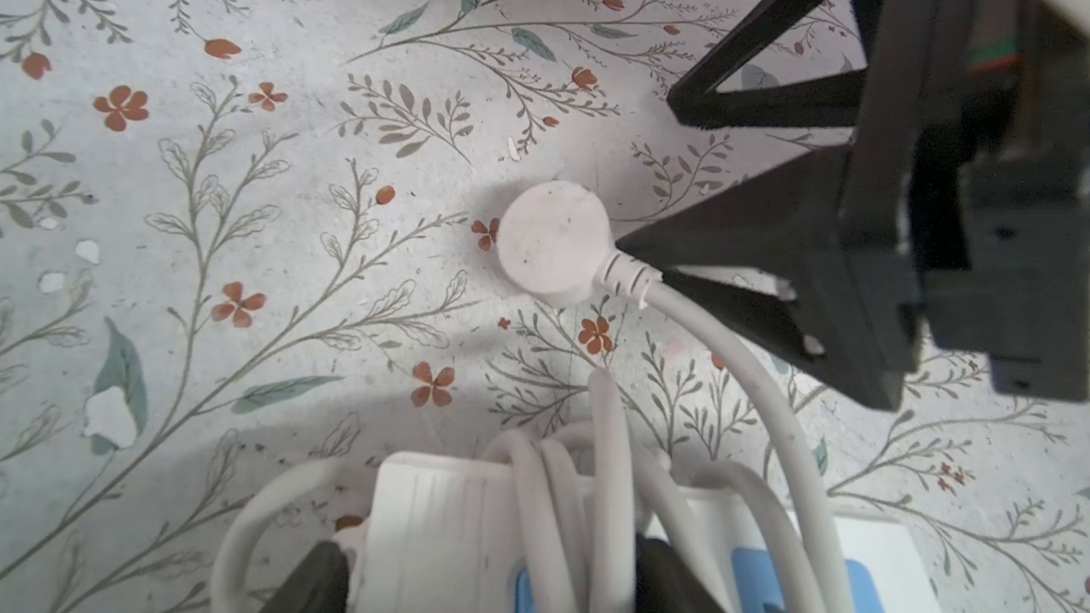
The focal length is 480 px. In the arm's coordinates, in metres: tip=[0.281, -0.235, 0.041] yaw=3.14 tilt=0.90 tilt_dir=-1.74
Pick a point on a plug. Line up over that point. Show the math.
Plug: at (548, 241)
Where the gripper would land: (501, 564)
Error right in the image ≈ 0.019 m
Error up in the image ≈ 0.082 m
Image right, in the arm's axes = (cos(yaw), sin(yaw)) = (cos(3.14), sin(3.14)) = (-1.000, 0.002)
Image up, in the arm's axes = (-sin(yaw), cos(yaw)) = (-0.002, -1.000)
Move = error right · image right + error up · image up = 0.019 · (-1.000, 0.002) + 0.082 · (-0.002, -1.000) = (-0.019, -0.082) m
Target = tip + move = (0.281, -0.235) + (-0.019, -0.082) = (0.262, -0.317) m
Distance to move = √((-0.019)² + (-0.082)²) = 0.084 m
Lined up before the move (within 0.02 m)? 0.084 ≥ 0.02, so no
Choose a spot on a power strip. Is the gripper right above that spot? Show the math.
Power strip: at (434, 559)
Where the gripper would land: (501, 564)
Error right in the image ≈ -0.014 m
Error up in the image ≈ 0.001 m
Image right, in the arm's axes = (cos(yaw), sin(yaw)) = (cos(3.14), sin(3.14)) = (-1.000, 0.002)
Image up, in the arm's axes = (-sin(yaw), cos(yaw)) = (-0.002, -1.000)
Move = error right · image right + error up · image up = -0.014 · (-1.000, 0.002) + 0.001 · (-0.002, -1.000) = (0.014, -0.001) m
Target = tip + move = (0.281, -0.235) + (0.014, -0.001) = (0.295, -0.236) m
Distance to move = √(0.014² + (-0.001)²) = 0.014 m
Lined up (within 0.02 m)? 0.014 < 0.02, so yes
